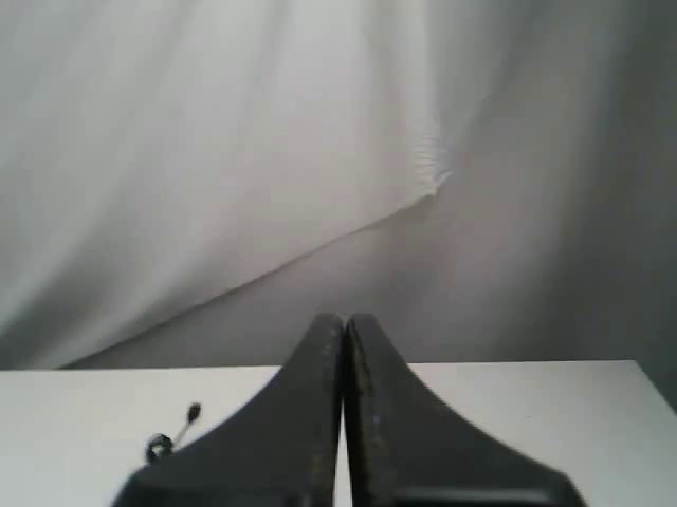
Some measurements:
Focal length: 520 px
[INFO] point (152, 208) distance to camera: 91.8 cm
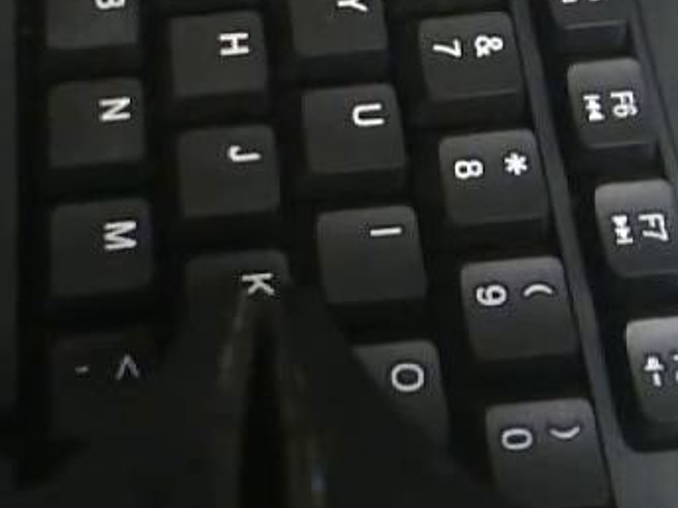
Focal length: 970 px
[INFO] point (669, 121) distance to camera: 14.8 cm
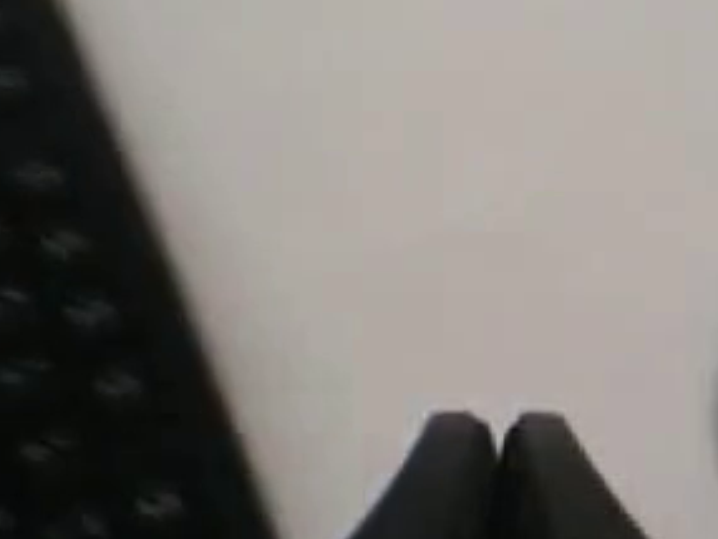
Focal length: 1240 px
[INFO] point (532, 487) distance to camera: 9.8 cm
